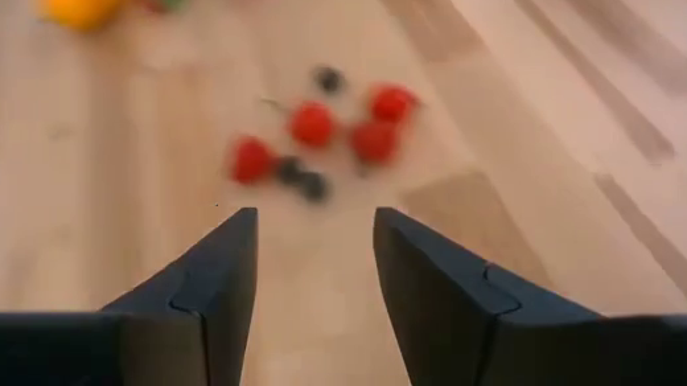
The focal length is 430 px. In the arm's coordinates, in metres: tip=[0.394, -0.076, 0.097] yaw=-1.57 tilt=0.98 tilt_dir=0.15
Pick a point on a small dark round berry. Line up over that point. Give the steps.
Small dark round berry: at (312, 181)
Spot straight below the gripper: (356, 324)
Offset right in the image ≈ -0.016 m
Offset up in the image ≈ 0.070 m
Image right, in the arm's axes = (cos(yaw), sin(yaw)) = (cos(-1.57), sin(-1.57)) = (0.001, -1.000)
Image up, in the arm's axes = (-sin(yaw), cos(yaw)) = (1.000, 0.001)
Move = offset right × image right + offset up × image up = -0.016 × (0.001, -1.000) + 0.070 × (1.000, 0.001) = (0.070, 0.016) m
New position = tip + move = (0.394, -0.076) + (0.070, 0.016) = (0.464, -0.060) m
Length of the move = √(0.070² + 0.016²) = 0.072 m
Lined up to begin with (within 0.02 m)? 0.072 ≥ 0.02, so no
